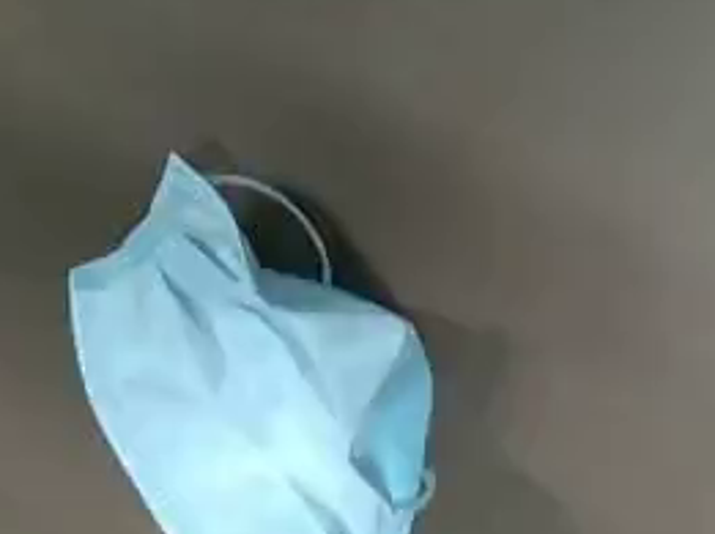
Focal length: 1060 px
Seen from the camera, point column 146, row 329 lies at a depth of 12.8 inches.
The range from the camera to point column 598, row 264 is 11.5 inches.
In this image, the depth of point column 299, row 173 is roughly 12.3 inches.
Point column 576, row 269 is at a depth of 11.6 inches.
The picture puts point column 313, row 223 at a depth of 12.4 inches.
